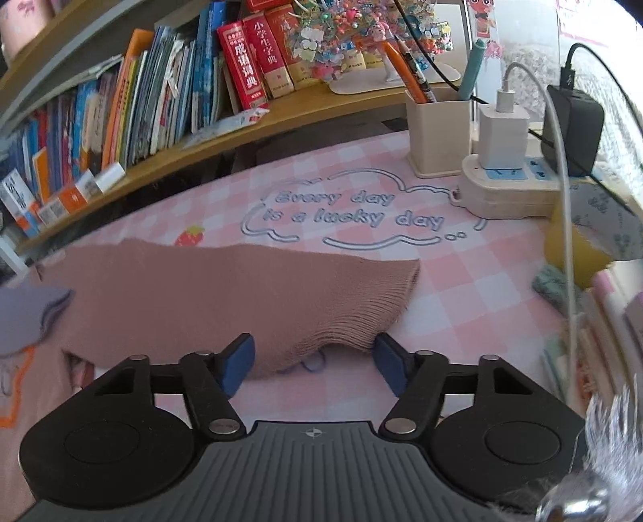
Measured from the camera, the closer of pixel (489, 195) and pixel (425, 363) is pixel (425, 363).
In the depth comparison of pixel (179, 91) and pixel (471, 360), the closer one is pixel (471, 360).
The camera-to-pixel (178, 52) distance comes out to 30.2 cm.
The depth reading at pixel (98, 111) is 34.2 cm.
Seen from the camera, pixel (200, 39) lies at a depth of 29.8 cm.
